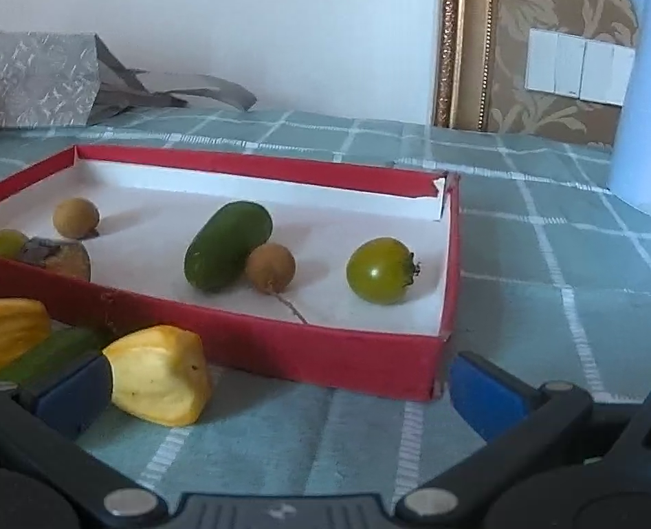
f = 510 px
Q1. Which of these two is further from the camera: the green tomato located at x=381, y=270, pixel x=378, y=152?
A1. I think pixel x=378, y=152.

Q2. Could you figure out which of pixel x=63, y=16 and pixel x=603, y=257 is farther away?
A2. That's pixel x=63, y=16.

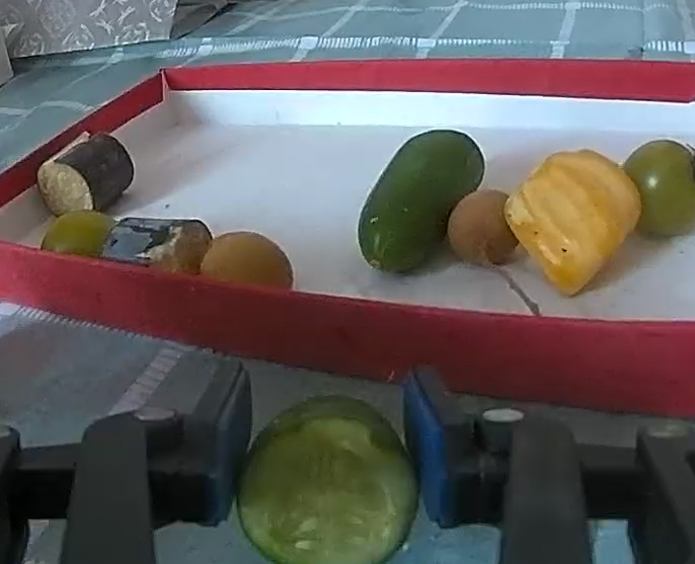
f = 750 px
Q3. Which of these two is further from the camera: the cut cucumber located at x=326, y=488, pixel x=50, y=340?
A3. I think pixel x=50, y=340.

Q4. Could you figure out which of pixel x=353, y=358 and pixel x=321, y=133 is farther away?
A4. That's pixel x=321, y=133.

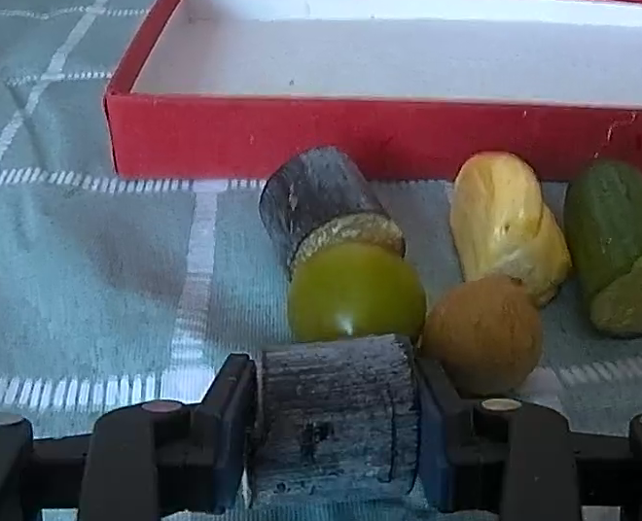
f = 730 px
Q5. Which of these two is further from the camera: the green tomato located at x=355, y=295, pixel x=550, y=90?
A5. I think pixel x=550, y=90.

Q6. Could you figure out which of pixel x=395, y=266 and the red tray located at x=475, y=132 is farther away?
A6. That's the red tray located at x=475, y=132.

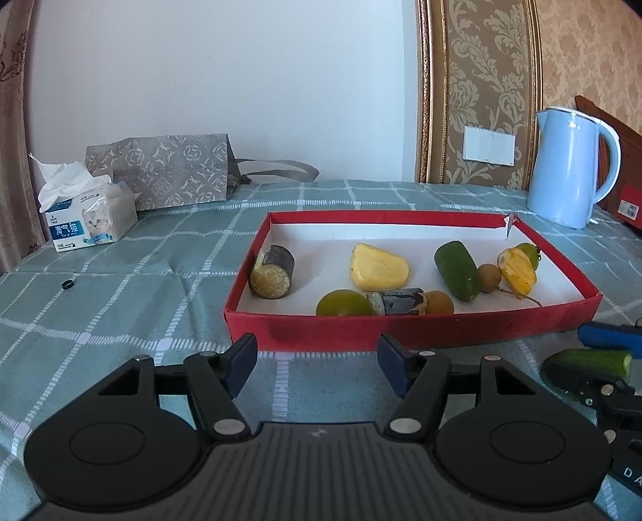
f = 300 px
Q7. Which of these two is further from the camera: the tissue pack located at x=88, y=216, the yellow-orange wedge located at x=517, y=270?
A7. I think the tissue pack.

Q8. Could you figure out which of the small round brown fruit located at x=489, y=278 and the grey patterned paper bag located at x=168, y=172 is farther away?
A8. That's the grey patterned paper bag.

